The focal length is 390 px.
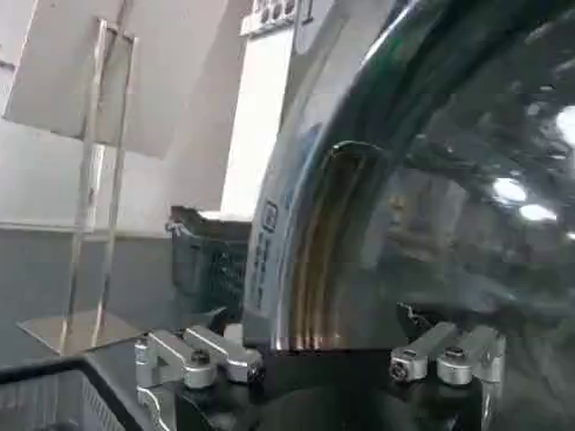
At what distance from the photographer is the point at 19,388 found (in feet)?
1.97

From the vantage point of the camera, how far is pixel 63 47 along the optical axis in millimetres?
1206

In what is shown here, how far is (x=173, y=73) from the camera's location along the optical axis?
1.50 meters

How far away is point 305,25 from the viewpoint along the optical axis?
407 millimetres

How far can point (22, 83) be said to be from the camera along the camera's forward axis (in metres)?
1.17

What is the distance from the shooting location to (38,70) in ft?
3.87

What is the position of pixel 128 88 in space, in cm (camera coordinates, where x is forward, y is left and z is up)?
(136.5, 55.2, 44.0)

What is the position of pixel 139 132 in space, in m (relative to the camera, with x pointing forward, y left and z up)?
(1.464, 0.549, 0.307)

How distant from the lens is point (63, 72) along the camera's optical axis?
1224 mm

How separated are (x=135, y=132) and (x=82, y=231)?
1.375ft

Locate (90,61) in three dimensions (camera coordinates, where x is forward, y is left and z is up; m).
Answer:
(1.268, 0.633, 0.495)

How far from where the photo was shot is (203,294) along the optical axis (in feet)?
4.80

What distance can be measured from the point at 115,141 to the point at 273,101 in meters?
0.78

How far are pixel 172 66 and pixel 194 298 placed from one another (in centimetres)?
87.9

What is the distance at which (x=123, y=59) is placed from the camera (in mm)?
1342
